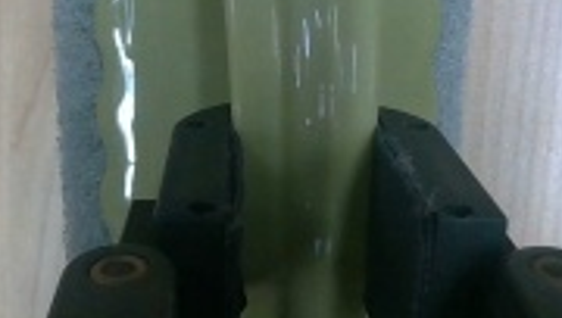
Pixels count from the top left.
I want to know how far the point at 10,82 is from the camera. ~22.4 cm
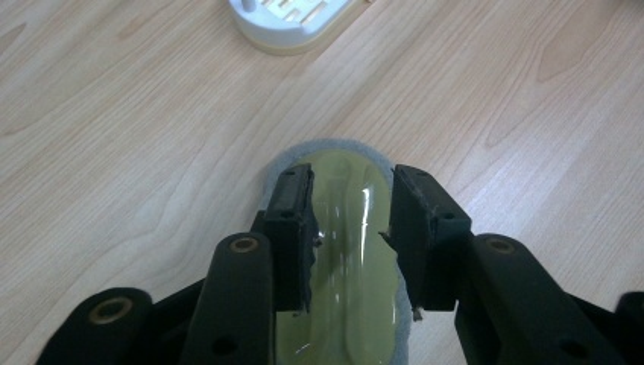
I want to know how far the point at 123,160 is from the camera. ~20.0 cm
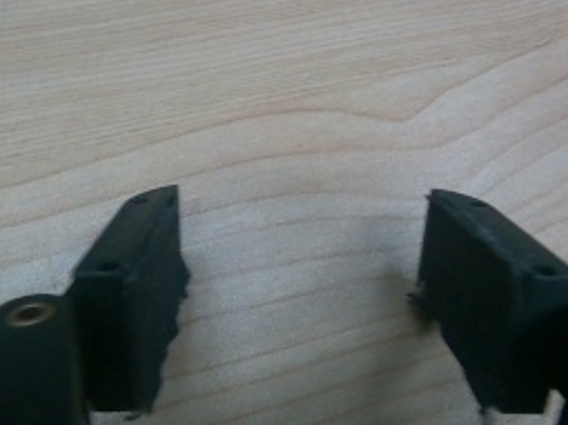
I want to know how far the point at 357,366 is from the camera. ~10.0 cm
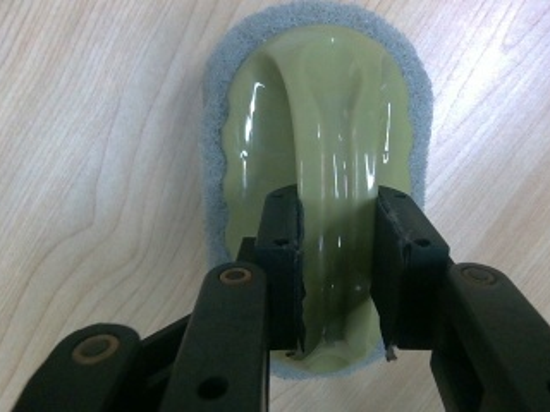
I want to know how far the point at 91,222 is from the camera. ~18.5 cm
